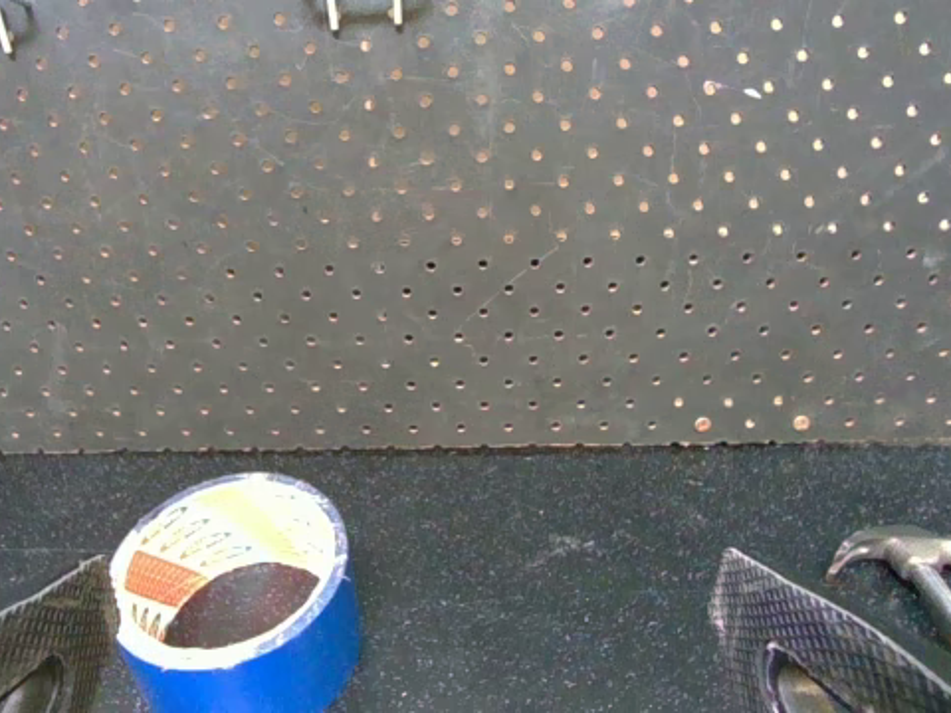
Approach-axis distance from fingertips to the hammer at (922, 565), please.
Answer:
121 millimetres
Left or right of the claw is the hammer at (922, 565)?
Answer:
right
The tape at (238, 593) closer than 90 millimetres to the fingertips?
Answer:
no
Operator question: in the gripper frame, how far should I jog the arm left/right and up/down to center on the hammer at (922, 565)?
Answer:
right by 203 millimetres, then down by 122 millimetres
